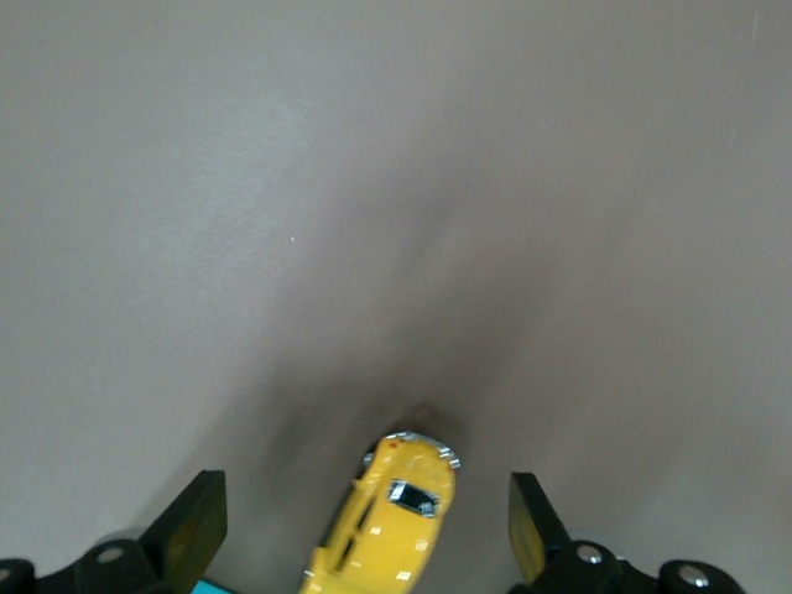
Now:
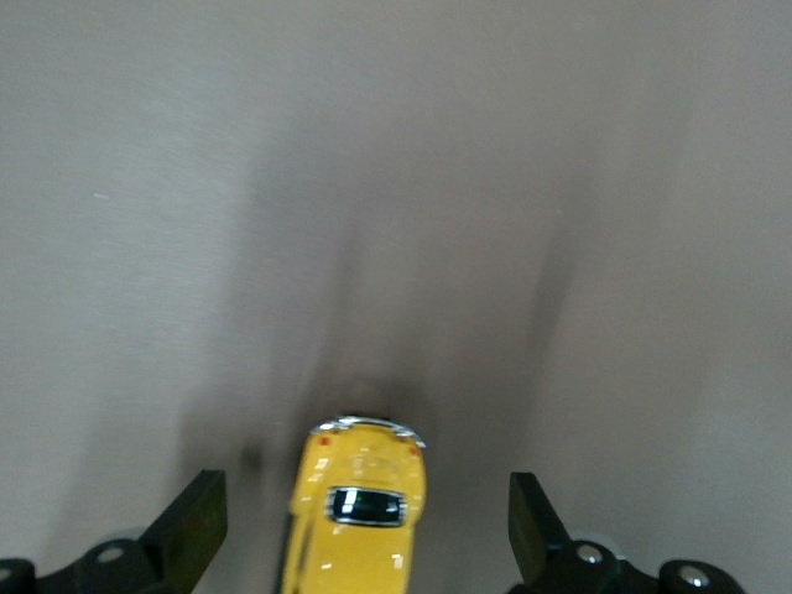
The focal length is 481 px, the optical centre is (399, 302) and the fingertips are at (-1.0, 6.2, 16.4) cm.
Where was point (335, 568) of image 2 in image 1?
[382, 535]
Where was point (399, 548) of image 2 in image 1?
[427, 533]
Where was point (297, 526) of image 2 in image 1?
[361, 498]
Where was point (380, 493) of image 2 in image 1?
[422, 491]
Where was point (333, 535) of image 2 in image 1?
[386, 511]
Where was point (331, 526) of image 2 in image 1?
[386, 504]
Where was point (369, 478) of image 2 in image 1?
[417, 478]
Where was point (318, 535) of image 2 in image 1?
[376, 508]
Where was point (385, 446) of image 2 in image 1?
[431, 458]
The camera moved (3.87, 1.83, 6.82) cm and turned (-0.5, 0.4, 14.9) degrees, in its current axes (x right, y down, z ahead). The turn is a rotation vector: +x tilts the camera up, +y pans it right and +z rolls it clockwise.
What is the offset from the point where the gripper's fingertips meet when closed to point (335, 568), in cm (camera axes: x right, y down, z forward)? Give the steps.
Same point in image 1: (382, 535)
Lens distortion: small
With the camera's turn undone = (382, 535) rotated by (0.5, -0.4, -14.9) degrees = (438, 527)
Parallax in x = 438 − 335 = 103 px
Pixels from centre = 438 − 399 = 39 px
Depth = (focal length × move right − pixels from centre × move ahead) / parallax = (481 × 3.87 − 39 × 6.82) / 103 = (1861.47 − 265.98) / 103 = 1595.49 / 103 = 15.5 cm
Right of the camera = (x − centre x) × depth / focal length = (335 − 399) × 15.5 / 481 = -2.1 cm
Down from the camera = (y − centre y) × depth / focal length = (568 − 302) × 15.5 / 481 = 8.6 cm
From the fingertips = (right, down, depth) − fingertips = (-2.1, 8.6, 15.5) − (-1.0, 6.2, 16.4) = (-1.1, 2.4, -0.9) cm
Between the fingers? no
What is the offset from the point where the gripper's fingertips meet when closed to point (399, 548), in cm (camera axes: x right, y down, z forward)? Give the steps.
Same point in image 1: (427, 533)
Lens distortion: small
With the camera's turn undone = (427, 533) rotated by (0.5, -0.4, -14.9) degrees = (481, 513)
Parallax in x = 481 − 399 = 82 px
Pixels from centre = 481 − 399 = 82 px
Depth = (focal length × move right − pixels from centre × move ahead) / parallax = (481 × 3.87 − 82 × 6.82) / 82 = (1861.47 − 559.24) / 82 = 1302.23 / 82 = 15.9 cm
Right of the camera = (x − centre x) × depth / focal length = (399 − 399) × 15.9 / 481 = 0.0 cm
Down from the camera = (y − centre y) × depth / focal length = (548 − 302) × 15.9 / 481 = 8.1 cm
From the fingertips = (right, down, depth) − fingertips = (0.0, 8.1, 15.9) − (-1.0, 6.2, 16.4) = (1.0, 1.9, -0.5) cm
Between the fingers? no
